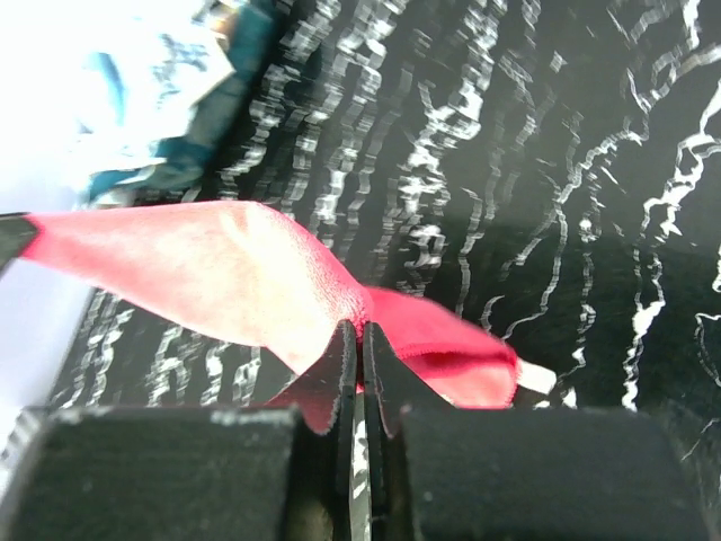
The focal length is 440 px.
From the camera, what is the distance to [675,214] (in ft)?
1.07

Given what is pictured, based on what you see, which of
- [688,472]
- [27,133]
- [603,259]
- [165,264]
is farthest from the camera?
[27,133]

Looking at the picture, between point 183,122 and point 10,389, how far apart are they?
519 mm

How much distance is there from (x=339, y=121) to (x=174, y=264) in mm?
342

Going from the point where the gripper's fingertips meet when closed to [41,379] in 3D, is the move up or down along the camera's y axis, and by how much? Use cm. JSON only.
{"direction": "down", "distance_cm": 14.8}

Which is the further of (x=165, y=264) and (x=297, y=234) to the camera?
(x=165, y=264)

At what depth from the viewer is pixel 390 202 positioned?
0.46 metres

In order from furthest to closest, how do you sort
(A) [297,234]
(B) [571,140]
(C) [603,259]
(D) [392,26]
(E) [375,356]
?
(D) [392,26] → (B) [571,140] → (C) [603,259] → (A) [297,234] → (E) [375,356]

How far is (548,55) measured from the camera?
0.41 m

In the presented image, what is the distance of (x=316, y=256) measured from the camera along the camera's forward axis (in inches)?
7.88

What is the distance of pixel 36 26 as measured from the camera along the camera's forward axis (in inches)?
23.48

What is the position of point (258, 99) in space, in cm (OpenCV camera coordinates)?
(-14.9, -24.6, 61.5)

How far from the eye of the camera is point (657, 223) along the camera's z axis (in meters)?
0.33

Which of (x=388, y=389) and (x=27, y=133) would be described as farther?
(x=27, y=133)

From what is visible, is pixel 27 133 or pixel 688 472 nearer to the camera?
pixel 688 472

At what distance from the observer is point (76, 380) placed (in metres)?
0.65

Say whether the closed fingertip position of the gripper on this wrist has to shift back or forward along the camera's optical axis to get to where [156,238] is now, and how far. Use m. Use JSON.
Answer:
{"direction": "forward", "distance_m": 0.099}

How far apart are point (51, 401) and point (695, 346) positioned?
0.81 m

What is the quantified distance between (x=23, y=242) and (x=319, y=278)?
0.19 meters

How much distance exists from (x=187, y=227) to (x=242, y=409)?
0.766 ft

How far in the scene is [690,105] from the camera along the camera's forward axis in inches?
13.44

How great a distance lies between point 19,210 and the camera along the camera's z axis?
2.068ft

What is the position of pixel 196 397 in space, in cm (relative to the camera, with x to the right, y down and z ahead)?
(-19.9, 14.4, 52.0)

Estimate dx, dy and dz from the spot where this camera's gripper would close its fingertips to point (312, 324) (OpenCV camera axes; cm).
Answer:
(-2.0, 0.1, 3.6)

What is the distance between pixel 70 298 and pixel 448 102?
65.7 cm

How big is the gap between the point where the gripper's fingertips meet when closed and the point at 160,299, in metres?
0.15

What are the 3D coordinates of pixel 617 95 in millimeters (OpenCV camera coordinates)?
(215, -153, 371)
